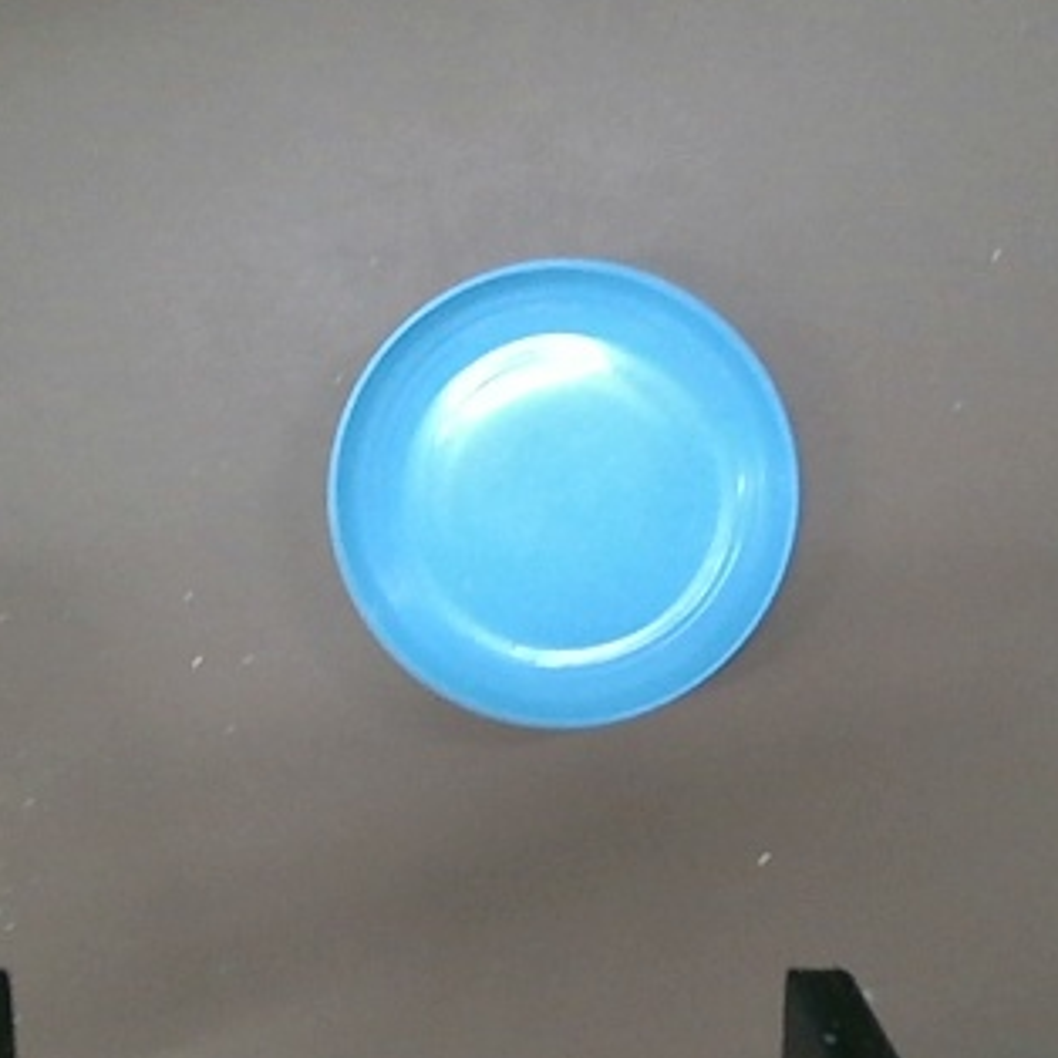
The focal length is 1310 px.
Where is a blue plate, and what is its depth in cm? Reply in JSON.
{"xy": [561, 496], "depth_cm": 56.8}
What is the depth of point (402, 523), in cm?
56.7
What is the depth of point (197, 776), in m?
0.59
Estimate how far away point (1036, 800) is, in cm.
58.2
